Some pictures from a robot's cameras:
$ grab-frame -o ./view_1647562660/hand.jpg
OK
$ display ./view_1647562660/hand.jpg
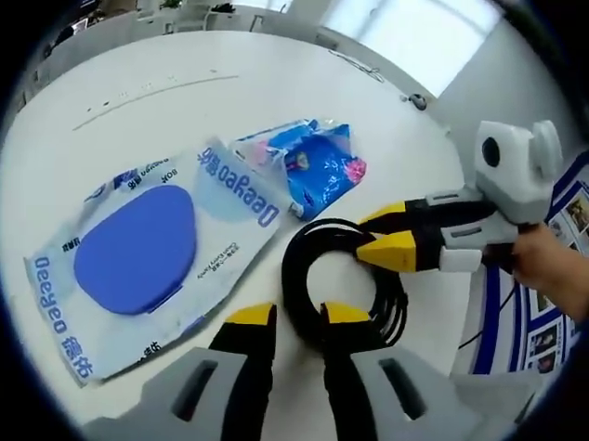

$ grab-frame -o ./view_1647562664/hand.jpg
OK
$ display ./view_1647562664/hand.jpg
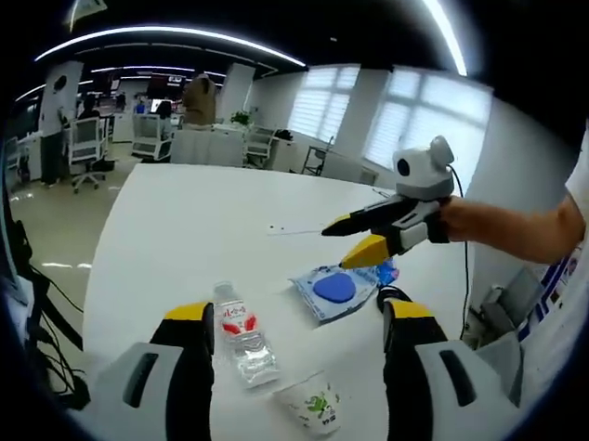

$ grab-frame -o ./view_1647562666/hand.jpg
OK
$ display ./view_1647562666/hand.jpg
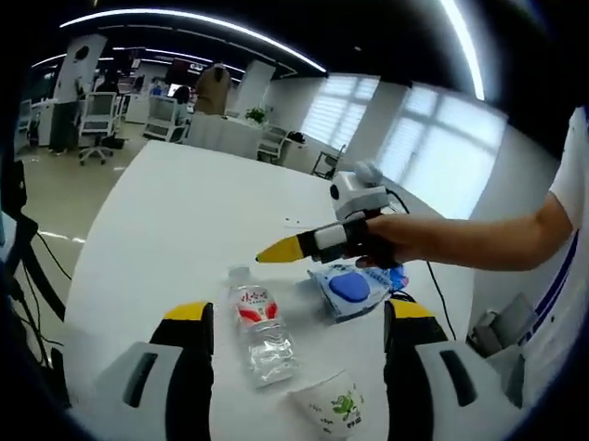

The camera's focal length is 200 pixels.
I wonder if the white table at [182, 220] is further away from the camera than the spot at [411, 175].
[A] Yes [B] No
B
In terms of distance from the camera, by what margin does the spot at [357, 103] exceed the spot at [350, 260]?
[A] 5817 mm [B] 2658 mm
B
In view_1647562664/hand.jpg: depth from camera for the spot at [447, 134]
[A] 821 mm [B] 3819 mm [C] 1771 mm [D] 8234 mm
C
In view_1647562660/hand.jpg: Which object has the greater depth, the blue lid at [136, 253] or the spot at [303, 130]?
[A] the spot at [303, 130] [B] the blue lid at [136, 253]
A
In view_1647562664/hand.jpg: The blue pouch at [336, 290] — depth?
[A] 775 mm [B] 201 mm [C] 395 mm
C
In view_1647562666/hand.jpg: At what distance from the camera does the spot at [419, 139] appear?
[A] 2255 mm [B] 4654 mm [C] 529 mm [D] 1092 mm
A
